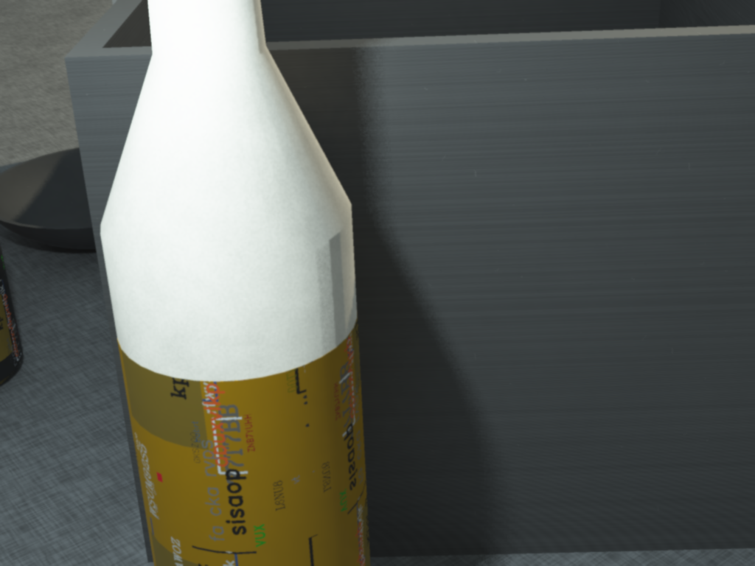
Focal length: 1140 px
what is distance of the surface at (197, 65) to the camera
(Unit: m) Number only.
0.309
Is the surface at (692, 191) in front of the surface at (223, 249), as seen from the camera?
Nope.
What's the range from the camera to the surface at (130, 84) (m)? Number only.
0.391
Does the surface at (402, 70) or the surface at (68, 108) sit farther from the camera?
surface at (68, 108)
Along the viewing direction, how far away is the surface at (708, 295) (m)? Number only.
0.426
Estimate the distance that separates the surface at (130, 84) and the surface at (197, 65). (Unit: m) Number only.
0.089
